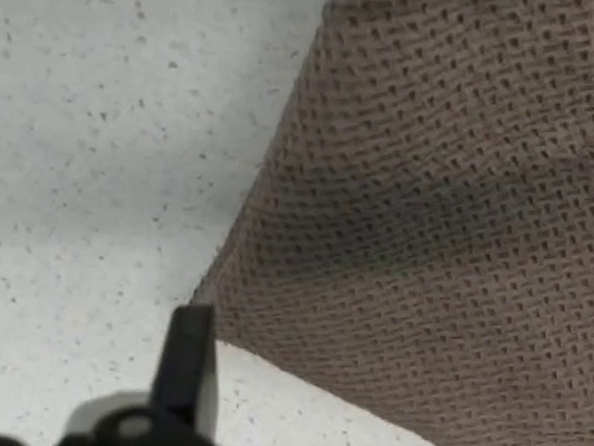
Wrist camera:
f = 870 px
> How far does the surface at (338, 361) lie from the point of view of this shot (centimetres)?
28.9cm
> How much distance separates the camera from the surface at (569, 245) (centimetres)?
25.9cm
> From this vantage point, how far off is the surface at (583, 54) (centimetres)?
22.5cm
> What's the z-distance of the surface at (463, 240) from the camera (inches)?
10.2in
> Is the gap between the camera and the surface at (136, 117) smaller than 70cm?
yep
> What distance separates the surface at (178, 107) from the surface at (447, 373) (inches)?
4.8in
